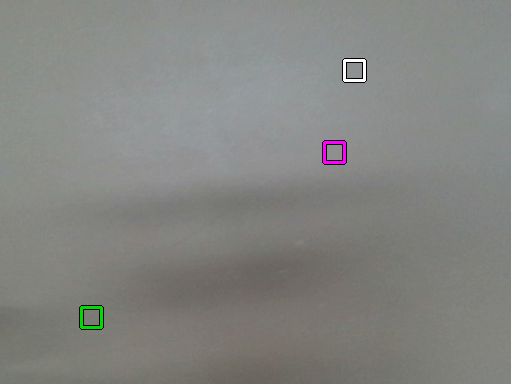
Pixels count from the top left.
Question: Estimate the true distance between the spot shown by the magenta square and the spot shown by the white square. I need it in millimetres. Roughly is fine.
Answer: 89 mm.

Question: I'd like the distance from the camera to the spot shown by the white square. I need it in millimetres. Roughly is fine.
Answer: 532 mm.

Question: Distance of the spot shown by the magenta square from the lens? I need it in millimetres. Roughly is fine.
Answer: 539 mm.

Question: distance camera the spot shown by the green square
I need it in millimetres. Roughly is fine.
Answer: 536 mm.

